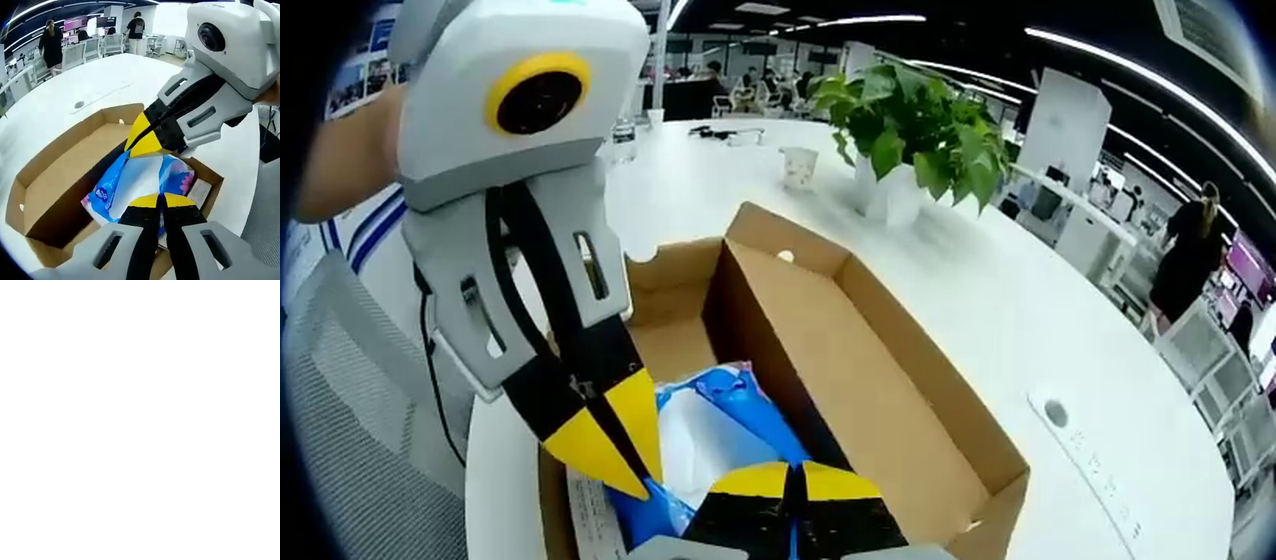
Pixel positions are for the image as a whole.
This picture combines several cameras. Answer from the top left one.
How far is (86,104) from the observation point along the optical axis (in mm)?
393

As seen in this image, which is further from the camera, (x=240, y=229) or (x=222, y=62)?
(x=240, y=229)

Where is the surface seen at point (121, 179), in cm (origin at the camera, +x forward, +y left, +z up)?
(12.6, 2.1, -4.2)

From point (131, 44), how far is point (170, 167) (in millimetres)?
3679

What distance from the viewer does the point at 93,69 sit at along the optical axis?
2.091 feet

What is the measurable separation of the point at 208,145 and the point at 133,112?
0.211 metres

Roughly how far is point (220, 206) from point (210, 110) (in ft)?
0.720

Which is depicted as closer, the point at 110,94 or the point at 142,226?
the point at 142,226

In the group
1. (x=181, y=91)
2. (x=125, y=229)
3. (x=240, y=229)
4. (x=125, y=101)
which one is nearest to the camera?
(x=125, y=229)

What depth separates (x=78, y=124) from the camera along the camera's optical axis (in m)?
0.266

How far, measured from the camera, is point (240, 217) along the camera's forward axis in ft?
0.521

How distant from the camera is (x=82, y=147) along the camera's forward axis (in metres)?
0.236

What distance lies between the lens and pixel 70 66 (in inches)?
57.46

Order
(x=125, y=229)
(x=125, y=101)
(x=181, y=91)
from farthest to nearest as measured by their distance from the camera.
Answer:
1. (x=125, y=101)
2. (x=181, y=91)
3. (x=125, y=229)

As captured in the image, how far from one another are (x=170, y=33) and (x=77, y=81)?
5.225 meters

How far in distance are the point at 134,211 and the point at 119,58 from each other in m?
1.007

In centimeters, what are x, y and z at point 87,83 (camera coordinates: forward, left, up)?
(50.8, 26.0, 26.4)

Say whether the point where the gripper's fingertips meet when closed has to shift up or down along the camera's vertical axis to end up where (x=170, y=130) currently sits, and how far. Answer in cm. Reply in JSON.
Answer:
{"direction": "up", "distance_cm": 5.8}

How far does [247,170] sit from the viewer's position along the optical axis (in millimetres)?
231

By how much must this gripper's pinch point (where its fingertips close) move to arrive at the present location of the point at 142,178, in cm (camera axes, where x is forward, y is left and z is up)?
(0.2, 1.9, 0.9)

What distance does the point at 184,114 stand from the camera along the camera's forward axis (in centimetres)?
9.8

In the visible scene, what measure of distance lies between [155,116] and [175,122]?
2.1 centimetres

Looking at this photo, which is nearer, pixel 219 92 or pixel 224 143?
pixel 219 92

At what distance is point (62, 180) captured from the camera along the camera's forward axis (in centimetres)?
15.4

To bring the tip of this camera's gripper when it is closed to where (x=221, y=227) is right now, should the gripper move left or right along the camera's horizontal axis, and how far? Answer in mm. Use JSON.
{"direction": "right", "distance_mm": 22}

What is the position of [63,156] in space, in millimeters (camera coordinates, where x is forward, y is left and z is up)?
(235, 173, -36)

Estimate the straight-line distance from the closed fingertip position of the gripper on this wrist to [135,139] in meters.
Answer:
0.056
